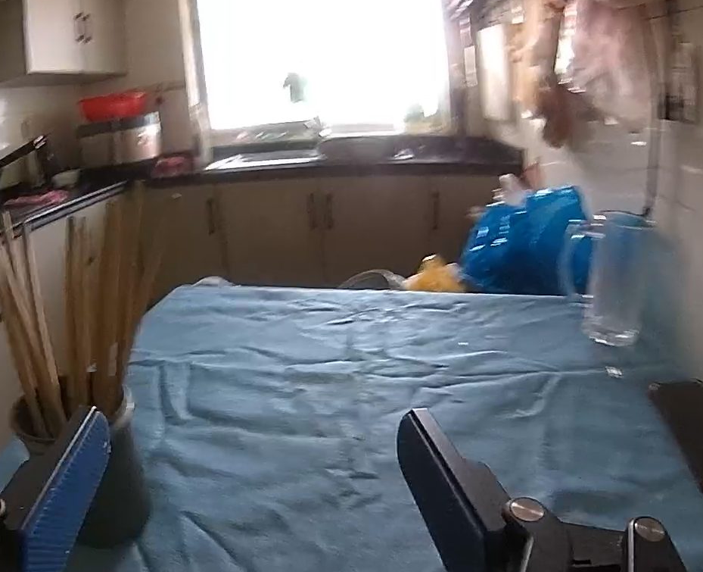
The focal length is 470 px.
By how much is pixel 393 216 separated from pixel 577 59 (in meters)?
0.949

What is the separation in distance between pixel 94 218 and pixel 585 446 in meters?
1.502

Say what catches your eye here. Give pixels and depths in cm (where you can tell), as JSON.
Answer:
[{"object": "cup", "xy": [123, 486], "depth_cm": 24.8}, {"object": "glass mug", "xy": [612, 280]}, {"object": "cloth", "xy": [337, 432], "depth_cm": 38.7}]

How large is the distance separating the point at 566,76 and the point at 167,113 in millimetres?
1856

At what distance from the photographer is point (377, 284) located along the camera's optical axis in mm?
986

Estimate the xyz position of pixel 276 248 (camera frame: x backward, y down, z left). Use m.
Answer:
(-1.638, -0.135, 0.265)

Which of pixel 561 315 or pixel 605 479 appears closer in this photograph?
pixel 605 479

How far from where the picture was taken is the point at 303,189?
5.099ft

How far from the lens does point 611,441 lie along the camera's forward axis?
36.1 cm

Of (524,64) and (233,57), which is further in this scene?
(233,57)

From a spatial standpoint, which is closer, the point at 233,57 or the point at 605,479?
the point at 605,479

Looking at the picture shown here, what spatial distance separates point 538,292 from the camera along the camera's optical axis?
2.674 ft

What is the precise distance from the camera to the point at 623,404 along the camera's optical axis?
0.408 metres

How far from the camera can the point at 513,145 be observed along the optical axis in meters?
1.577

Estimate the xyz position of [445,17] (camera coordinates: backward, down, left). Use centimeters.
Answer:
(-175.9, -114.8, -46.4)

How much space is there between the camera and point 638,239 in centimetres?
48.0

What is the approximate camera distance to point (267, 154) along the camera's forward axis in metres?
1.921

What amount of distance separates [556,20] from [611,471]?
917 millimetres
